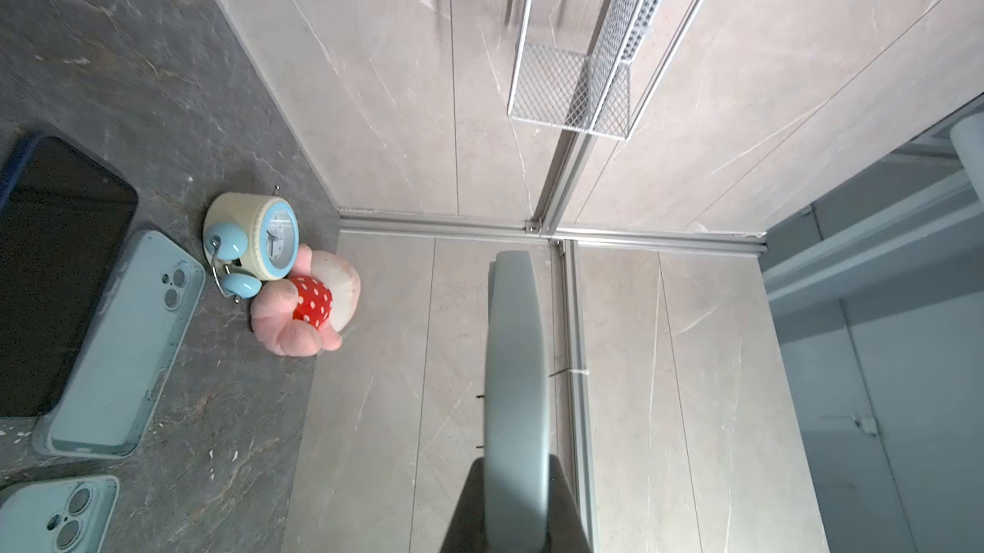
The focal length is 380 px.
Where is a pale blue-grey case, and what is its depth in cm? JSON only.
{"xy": [94, 426], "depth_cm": 26.6}
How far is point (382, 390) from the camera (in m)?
0.702
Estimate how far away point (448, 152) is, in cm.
61.9
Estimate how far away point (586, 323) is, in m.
0.797
